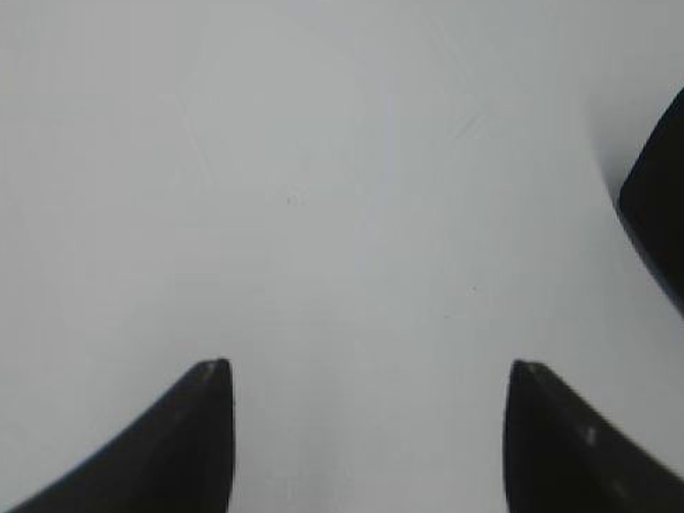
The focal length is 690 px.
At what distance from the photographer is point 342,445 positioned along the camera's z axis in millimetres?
335

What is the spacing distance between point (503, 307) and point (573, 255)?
0.217 ft

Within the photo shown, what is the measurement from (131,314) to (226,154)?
13.8 centimetres

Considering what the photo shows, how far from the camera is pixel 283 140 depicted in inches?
18.87

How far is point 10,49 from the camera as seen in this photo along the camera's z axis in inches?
20.76

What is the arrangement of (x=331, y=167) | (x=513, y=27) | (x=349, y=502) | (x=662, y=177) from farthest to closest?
1. (x=513, y=27)
2. (x=331, y=167)
3. (x=662, y=177)
4. (x=349, y=502)

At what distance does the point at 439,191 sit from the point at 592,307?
0.403ft

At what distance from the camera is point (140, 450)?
0.089m

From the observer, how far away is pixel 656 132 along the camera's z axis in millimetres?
404

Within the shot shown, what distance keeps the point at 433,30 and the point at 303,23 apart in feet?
0.370

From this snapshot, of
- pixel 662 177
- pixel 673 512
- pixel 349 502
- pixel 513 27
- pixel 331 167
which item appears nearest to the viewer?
pixel 673 512

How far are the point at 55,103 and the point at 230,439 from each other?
0.436 m

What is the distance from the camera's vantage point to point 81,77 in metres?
0.511

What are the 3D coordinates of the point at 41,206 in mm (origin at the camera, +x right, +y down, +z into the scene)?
(-182, -30, 424)

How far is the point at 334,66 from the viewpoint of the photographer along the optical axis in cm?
54.4

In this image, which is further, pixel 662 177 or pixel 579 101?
pixel 579 101

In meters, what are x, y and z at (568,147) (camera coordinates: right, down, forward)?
(0.165, -0.079, 0.496)

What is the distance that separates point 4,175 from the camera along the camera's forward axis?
43.9 cm

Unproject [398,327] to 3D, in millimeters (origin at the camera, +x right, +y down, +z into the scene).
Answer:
(32, 39, 382)

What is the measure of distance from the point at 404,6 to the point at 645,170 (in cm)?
29.5

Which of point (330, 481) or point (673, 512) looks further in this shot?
point (330, 481)

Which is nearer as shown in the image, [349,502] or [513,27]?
[349,502]

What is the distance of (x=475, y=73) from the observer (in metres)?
0.550
